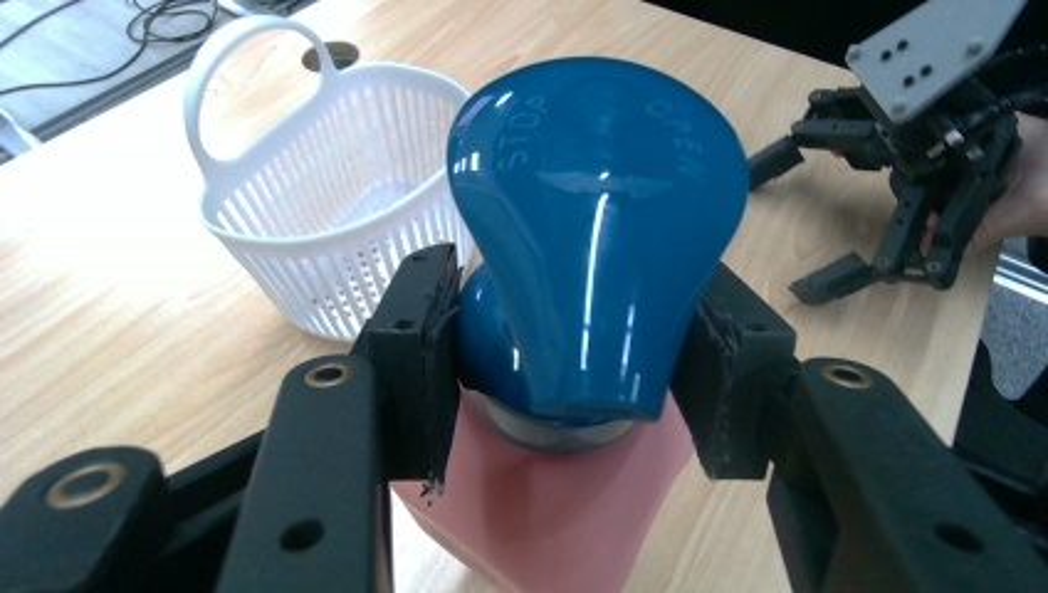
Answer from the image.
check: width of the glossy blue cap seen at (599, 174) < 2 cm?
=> no
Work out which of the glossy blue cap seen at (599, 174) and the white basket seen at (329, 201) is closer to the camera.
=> the glossy blue cap
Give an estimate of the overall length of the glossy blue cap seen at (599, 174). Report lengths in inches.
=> 2.1 in
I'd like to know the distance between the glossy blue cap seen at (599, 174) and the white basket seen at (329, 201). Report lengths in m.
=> 0.275 m
